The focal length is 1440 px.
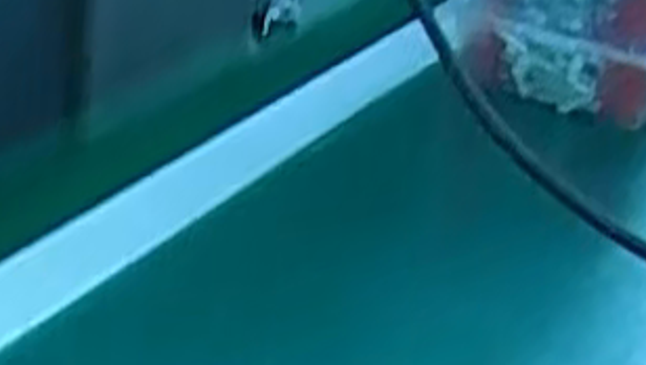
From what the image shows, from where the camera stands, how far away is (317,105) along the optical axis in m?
0.948

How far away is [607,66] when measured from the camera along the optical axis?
96.2 cm

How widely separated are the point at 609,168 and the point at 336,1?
94.7 centimetres

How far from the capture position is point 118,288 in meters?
0.707

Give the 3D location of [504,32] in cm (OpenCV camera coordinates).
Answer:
(12.6, -10.4, 100.9)

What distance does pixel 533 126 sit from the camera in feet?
3.260

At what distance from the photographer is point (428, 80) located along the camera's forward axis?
100.2 cm

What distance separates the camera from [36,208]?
1.445 meters

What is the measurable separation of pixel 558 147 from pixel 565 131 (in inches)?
0.57

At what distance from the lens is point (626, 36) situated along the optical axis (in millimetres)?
954

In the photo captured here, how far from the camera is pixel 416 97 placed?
3.233 ft

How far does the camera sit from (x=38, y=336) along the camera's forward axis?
649 mm

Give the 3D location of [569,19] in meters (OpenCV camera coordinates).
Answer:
(0.166, -0.110, 0.979)

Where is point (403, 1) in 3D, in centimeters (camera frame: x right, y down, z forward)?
(10.9, -24.6, 196.2)
